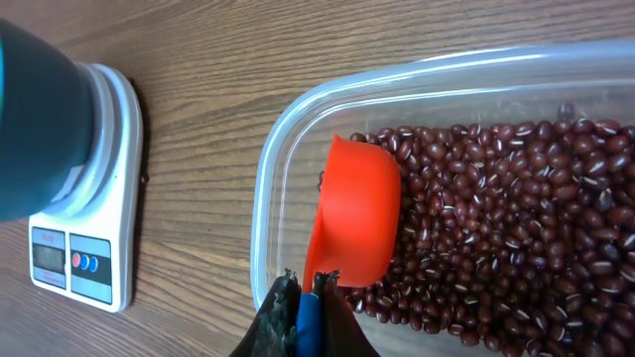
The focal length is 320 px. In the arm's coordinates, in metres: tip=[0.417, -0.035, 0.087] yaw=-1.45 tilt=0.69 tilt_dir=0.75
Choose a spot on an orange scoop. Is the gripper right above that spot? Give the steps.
Orange scoop: at (358, 207)
Where the gripper would land: (349, 277)
Error right in the image ≈ 0.006 m
Error up in the image ≈ 0.025 m
Image right, in the arm's axes = (cos(yaw), sin(yaw)) = (cos(-1.45), sin(-1.45)) = (0.121, -0.993)
Image up, in the arm's axes = (-sin(yaw), cos(yaw)) = (0.993, 0.121)
Move = error right × image right + error up × image up = 0.006 × (0.121, -0.993) + 0.025 × (0.993, 0.121) = (0.026, -0.003) m
Target = tip + move = (0.417, -0.035) + (0.026, -0.003) = (0.443, -0.038) m
Distance to move = √(0.026² + (-0.003)²) = 0.026 m
Lined up (within 0.02 m)? 0.026 ≥ 0.02, so no
